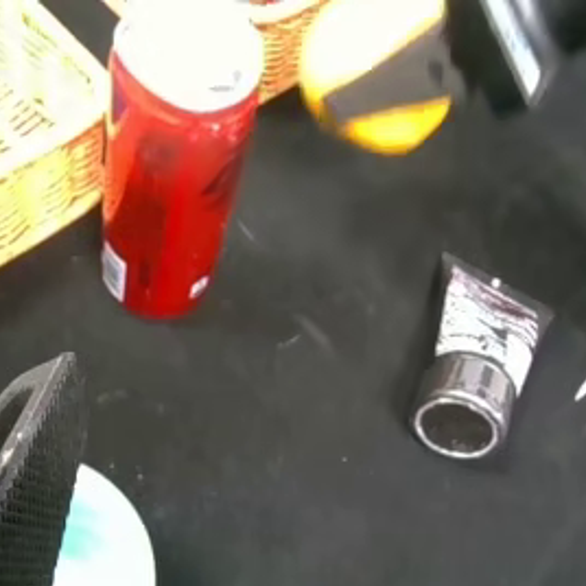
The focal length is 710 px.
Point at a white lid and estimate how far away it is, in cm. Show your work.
Location: (186, 42)
Opposite edges: (119, 56), (263, 56)
Apparent size = 263 - 119 = 144 px
Physical size: about 5.2 cm
Depth = focal length * physical size / apparent size = 710 * 5.2 / 144 = 25.6 cm
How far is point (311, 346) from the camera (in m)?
0.38
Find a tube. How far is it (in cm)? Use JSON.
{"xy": [493, 326], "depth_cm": 37.7}
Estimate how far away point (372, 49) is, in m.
0.29
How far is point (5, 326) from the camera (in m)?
0.34
